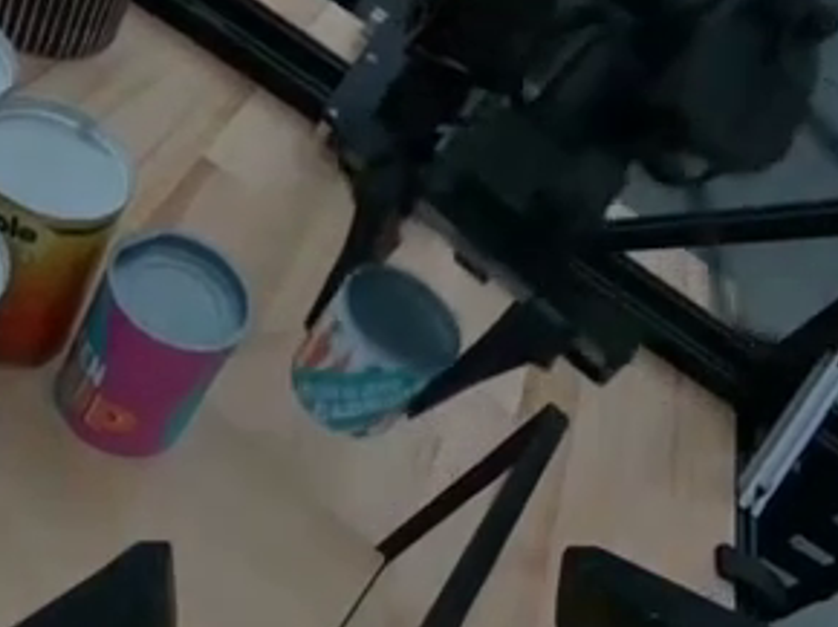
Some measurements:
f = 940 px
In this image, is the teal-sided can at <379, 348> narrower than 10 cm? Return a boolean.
True
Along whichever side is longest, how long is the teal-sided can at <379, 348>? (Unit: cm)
Approximately 8.7 cm.
